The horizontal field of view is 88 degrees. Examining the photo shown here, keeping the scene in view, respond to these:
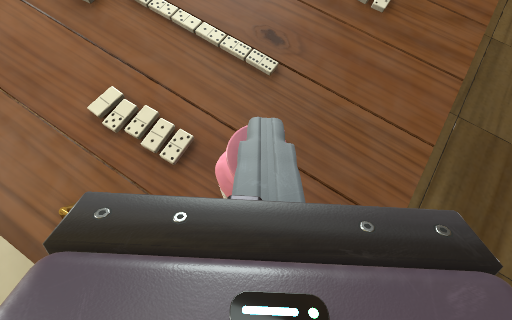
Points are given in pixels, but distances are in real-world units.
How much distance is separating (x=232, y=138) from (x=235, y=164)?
0.056ft

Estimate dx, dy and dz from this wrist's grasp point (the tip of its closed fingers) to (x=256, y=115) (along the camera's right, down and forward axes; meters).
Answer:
(-0.005, -0.052, 0.252)

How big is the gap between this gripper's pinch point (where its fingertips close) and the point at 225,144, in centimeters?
23.9

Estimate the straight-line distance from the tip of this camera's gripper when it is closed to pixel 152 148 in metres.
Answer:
0.265

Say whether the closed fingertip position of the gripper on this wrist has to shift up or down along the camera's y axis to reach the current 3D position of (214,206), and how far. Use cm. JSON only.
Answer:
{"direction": "down", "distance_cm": 3.0}

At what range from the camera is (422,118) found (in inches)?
16.66

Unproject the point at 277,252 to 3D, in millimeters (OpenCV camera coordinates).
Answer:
(5, 22, 64)

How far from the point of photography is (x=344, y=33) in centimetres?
48.0

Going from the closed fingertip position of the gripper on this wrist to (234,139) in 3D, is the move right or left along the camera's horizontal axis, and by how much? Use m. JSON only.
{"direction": "left", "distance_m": 0.019}

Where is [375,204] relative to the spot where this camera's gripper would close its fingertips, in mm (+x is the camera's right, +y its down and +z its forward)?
(161, 79, 209)

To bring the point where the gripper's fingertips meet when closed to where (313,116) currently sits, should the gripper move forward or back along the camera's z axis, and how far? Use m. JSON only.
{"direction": "forward", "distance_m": 0.255}

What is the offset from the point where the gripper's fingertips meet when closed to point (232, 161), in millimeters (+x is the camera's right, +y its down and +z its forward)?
(-20, 18, 5)

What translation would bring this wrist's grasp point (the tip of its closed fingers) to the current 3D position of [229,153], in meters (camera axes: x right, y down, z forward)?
(-0.022, 0.013, 0.006)

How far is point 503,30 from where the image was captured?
1502mm

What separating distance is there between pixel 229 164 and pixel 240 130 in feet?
0.076

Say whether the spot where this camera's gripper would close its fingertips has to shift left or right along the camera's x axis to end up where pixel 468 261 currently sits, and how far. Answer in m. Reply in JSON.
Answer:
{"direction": "right", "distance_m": 0.046}

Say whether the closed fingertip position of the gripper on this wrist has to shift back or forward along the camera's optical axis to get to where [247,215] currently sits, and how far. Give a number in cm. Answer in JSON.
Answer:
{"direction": "back", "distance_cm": 9.0}

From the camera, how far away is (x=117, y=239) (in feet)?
0.211

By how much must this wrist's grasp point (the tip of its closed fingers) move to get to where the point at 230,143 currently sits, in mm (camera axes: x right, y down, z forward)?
(-22, 6, 8)
